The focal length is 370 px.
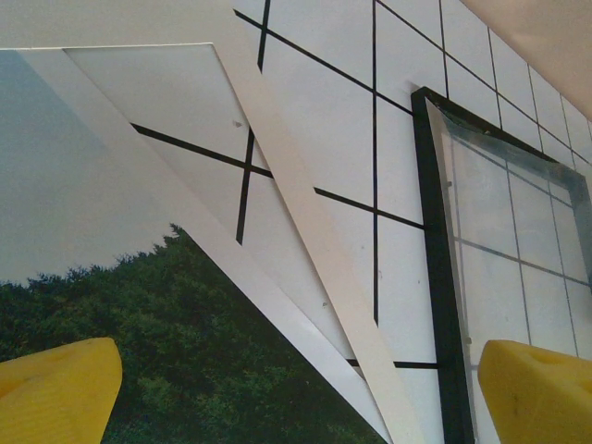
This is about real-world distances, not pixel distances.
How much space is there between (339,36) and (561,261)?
0.356m

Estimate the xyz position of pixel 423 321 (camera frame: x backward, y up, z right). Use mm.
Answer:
(-256, -68, 91)

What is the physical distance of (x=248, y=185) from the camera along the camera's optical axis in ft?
0.657

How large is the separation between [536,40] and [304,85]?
0.414 meters

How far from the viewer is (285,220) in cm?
20.9

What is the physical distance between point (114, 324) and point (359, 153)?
0.186 meters

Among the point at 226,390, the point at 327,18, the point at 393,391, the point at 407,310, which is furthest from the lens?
the point at 327,18

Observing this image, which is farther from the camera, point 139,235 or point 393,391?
point 393,391

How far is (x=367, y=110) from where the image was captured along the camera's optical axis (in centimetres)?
27.5

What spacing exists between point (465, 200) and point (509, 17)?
285 mm

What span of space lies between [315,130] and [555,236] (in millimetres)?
347

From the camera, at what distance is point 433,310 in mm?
265

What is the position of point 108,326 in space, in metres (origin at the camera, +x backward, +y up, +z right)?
(-0.146, -0.041, -0.074)

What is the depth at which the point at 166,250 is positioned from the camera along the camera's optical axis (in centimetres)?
16.6

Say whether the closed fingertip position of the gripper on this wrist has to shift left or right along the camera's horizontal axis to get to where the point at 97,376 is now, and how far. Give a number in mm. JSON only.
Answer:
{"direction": "left", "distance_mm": 47}

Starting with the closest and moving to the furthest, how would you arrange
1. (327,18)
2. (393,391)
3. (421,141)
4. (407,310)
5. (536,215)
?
(393,391), (407,310), (327,18), (421,141), (536,215)

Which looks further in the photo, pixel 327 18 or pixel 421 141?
pixel 421 141

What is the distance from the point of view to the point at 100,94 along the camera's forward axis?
0.165m

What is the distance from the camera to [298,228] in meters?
0.212

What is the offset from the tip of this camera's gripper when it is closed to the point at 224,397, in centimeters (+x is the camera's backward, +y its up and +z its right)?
(-7.1, -4.4, -3.3)

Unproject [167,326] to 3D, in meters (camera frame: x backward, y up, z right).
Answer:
(-0.158, -0.044, -0.055)

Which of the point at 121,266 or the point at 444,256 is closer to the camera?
the point at 121,266

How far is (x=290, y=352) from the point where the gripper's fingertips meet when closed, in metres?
0.101

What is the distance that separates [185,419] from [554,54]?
61.0 cm

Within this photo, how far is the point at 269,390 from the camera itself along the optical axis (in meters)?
0.178

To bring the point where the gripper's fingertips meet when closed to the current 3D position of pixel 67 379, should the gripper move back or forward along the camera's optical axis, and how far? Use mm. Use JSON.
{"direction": "back", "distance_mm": 20}

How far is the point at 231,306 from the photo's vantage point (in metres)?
0.177
